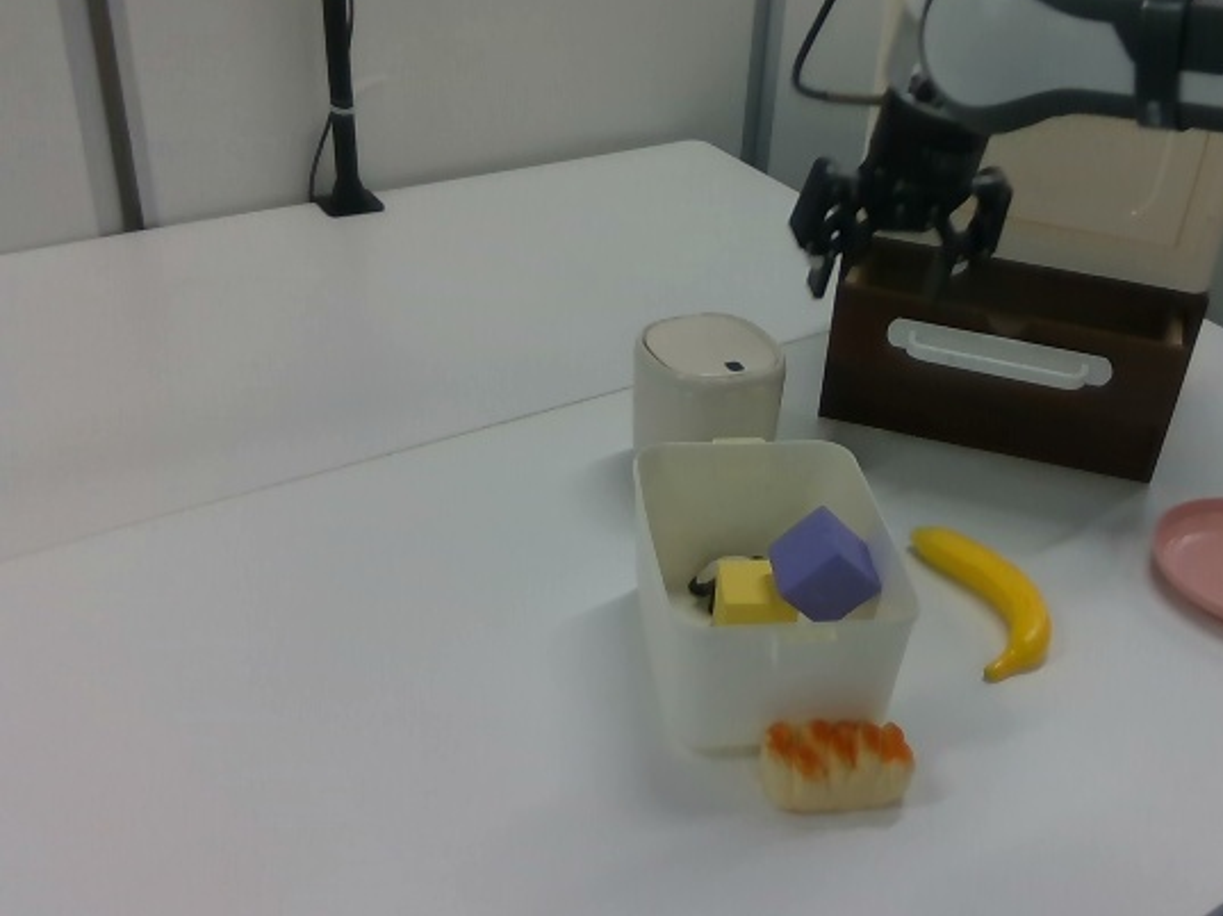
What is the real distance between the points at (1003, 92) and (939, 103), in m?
0.151
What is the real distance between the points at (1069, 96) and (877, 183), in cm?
24.3
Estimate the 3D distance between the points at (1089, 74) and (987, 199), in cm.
28.6
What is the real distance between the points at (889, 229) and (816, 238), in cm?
5.3
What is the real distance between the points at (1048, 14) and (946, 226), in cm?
28.2
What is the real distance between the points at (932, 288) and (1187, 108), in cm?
37.0
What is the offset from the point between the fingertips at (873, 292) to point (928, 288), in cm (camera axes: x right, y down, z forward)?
4.2, -0.5, 1.3
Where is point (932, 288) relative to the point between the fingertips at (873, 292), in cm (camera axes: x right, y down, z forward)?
4.4, -0.4, 0.6
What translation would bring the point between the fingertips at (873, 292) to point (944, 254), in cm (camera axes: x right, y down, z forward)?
5.0, -2.6, -1.1
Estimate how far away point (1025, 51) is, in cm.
69.3
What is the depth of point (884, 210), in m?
0.936
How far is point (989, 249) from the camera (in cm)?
99.1
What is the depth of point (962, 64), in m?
0.716
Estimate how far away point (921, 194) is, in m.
0.941
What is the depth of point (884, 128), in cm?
90.3
